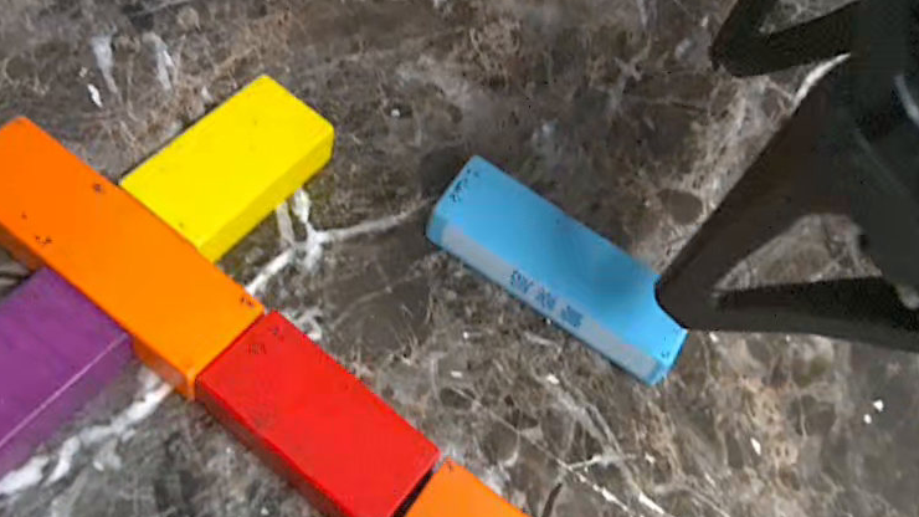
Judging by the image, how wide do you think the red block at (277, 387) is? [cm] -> 3.0 cm
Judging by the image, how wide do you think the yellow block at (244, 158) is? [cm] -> 3.3 cm
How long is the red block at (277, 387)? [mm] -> 60 mm
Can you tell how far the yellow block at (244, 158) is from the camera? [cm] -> 25.0 cm
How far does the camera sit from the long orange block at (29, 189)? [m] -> 0.227 m
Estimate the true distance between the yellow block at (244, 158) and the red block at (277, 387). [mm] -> 72 mm
